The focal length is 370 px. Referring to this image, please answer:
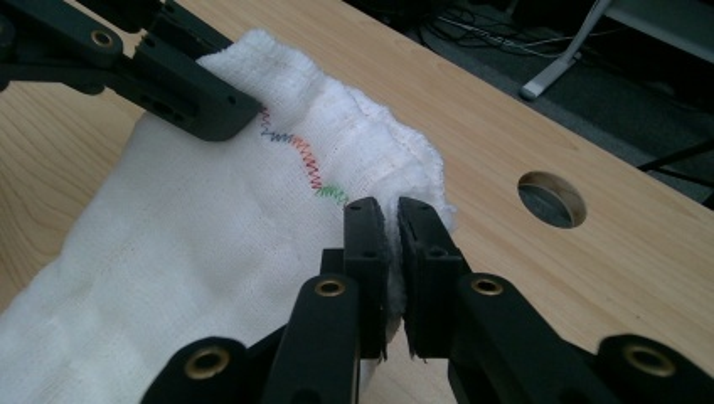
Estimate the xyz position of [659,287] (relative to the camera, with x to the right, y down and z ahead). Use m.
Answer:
(0.187, 0.053, 0.224)

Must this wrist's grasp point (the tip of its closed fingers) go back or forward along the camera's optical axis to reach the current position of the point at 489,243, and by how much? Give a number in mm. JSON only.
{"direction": "forward", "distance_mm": 112}

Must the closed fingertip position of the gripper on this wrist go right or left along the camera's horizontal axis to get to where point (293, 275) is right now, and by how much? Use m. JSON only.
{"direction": "left", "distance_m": 0.026}

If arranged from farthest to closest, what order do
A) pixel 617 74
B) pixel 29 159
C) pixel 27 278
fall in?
pixel 617 74
pixel 29 159
pixel 27 278

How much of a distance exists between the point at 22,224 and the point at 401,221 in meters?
0.21

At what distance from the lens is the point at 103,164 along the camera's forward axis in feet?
0.71

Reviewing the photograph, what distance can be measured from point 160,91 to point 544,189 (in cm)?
25.9

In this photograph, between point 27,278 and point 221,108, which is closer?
point 221,108

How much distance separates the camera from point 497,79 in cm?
153.1

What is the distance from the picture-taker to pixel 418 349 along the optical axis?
3.04 inches

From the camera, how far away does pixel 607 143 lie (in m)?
1.39

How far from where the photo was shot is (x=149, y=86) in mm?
93

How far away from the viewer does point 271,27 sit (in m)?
0.33

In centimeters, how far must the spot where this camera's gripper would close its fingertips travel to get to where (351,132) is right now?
2.9

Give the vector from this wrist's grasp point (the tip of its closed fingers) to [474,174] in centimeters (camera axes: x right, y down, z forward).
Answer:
(7.4, -2.6, 14.5)

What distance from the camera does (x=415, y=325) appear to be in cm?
7.6

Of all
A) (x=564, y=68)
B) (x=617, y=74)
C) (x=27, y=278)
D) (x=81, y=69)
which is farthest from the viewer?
(x=617, y=74)

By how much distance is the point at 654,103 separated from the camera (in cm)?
160.3

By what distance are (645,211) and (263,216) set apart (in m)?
0.28

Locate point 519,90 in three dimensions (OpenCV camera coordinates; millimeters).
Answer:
(673, -461, 1505)

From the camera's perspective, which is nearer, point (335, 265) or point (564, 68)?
point (335, 265)

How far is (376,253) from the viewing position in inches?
2.81

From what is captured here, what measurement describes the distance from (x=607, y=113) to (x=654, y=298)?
5.263 ft

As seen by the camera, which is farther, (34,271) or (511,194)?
(511,194)

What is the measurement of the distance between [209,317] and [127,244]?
0.04 meters

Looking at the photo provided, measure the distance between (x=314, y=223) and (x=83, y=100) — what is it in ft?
0.77

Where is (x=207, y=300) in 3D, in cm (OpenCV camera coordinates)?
(-4.2, 2.8, 10.3)
